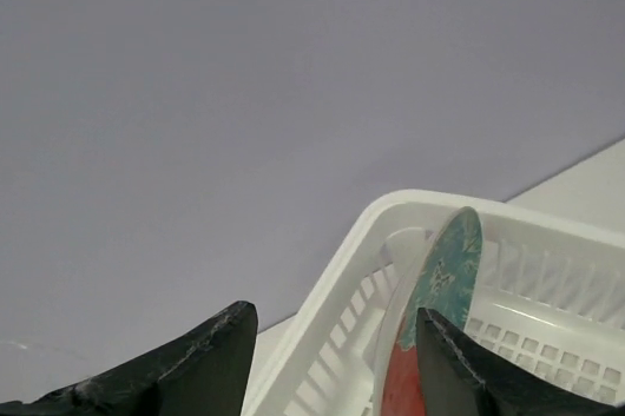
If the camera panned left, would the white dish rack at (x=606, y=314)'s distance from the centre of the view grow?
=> yes
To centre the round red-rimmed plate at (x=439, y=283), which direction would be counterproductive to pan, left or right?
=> left
